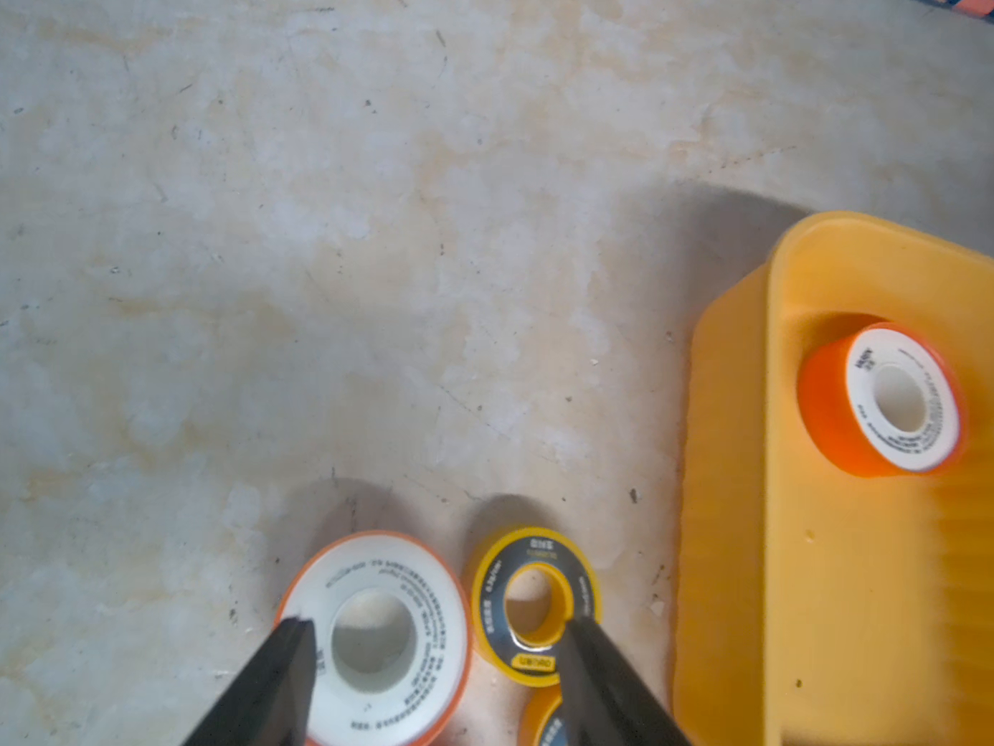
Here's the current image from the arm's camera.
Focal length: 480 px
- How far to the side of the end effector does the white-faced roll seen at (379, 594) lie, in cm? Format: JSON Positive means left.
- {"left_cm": 3}
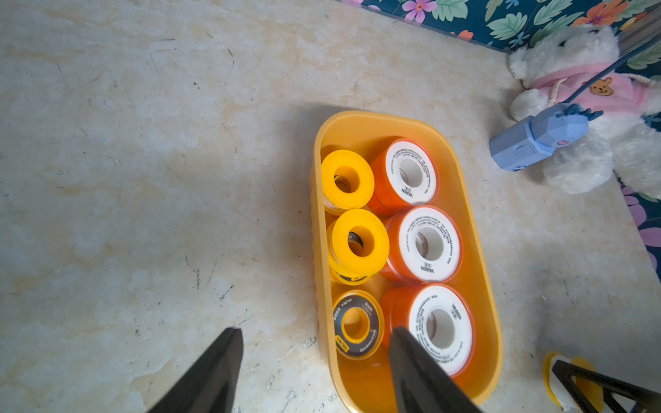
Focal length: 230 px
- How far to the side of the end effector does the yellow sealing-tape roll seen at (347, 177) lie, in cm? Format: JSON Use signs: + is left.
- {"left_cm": -3}
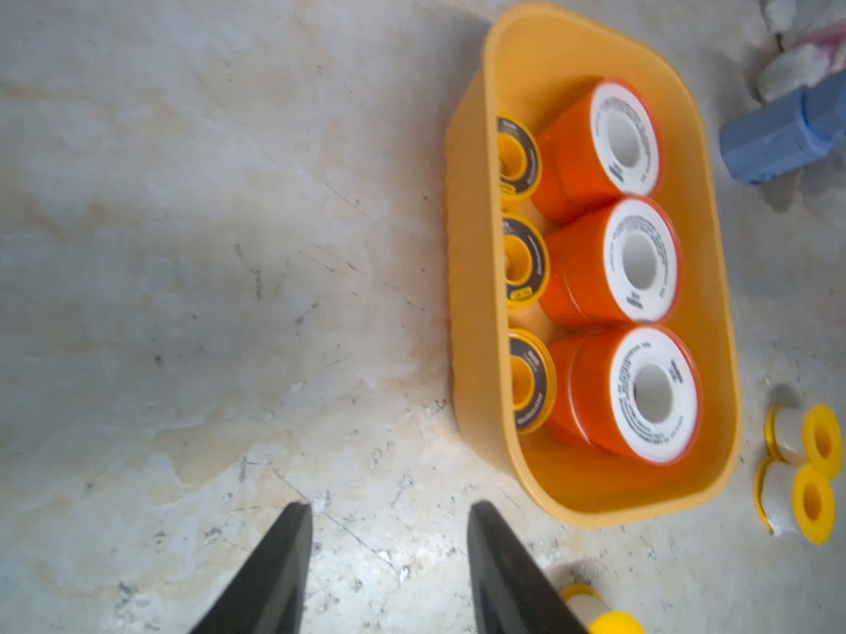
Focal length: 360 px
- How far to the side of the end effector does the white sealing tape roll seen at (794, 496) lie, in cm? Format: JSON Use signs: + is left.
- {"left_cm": -32}
